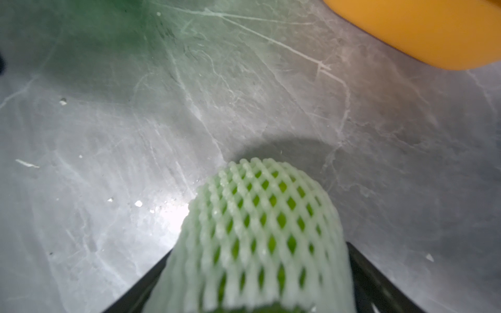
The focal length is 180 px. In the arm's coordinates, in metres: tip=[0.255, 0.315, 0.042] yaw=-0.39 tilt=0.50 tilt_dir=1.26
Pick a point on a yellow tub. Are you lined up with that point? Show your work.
Yellow tub: pixel (420, 32)
Going straight down, the gripper lands at: (261, 229)
Offset right in the picture ≈ 0.088 m
Offset up in the picture ≈ 0.113 m
Picture right, in the arm's axes = (cos(yaw), sin(yaw)) = (cos(-0.39), sin(-0.39)) = (0.925, -0.380)
Picture up, in the arm's axes = (-sin(yaw), cos(yaw)) = (0.380, 0.925)
Move = offset right * picture right + offset up * picture up = 0.088 * (0.925, -0.380) + 0.113 * (0.380, 0.925) = (0.124, 0.071) m
Target = tip + move = (0.255, 0.315) + (0.124, 0.071) = (0.379, 0.386) m
Distance to move = sqrt(0.124^2 + 0.071^2) = 0.143 m
Lined up (within 0.02 m)? 0.143 >= 0.02, so no
